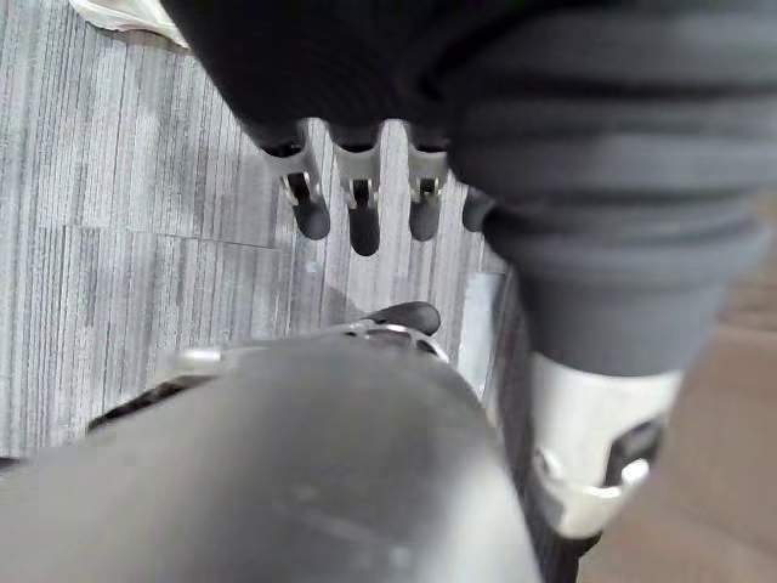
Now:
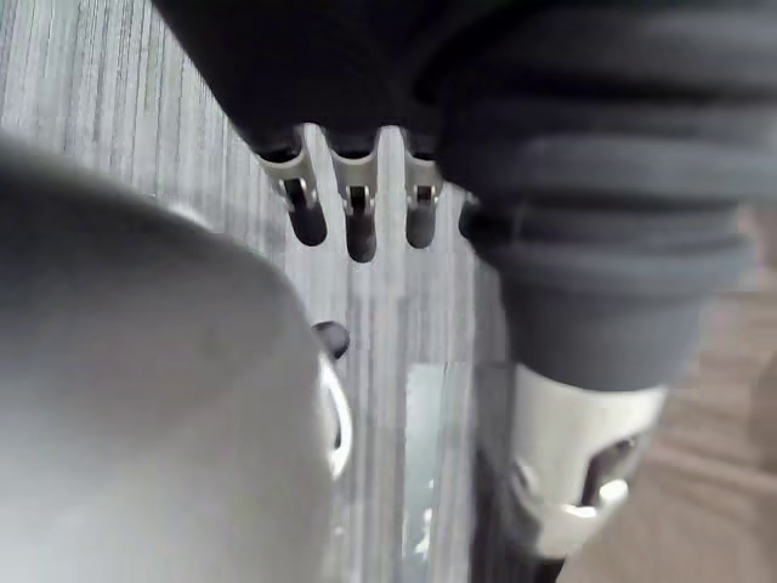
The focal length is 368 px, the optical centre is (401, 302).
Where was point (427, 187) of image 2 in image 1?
on the gripper
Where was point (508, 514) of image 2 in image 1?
on the gripper
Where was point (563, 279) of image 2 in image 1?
on the gripper
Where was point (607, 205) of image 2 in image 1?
on the gripper
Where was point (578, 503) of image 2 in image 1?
on the gripper
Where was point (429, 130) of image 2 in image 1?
on the gripper
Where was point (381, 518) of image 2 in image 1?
hidden
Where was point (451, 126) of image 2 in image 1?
on the gripper
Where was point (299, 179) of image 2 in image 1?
on the gripper
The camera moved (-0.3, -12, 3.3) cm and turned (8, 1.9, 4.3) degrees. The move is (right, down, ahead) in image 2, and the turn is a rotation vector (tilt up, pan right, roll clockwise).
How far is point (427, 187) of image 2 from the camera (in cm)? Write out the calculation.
In image 1: it moves with the camera, so can't triangulate
Depth by eye ≈ 14.1 cm
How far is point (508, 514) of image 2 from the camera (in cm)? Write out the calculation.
In image 1: it moves with the camera, so can't triangulate
Depth by eye ≈ 9.3 cm
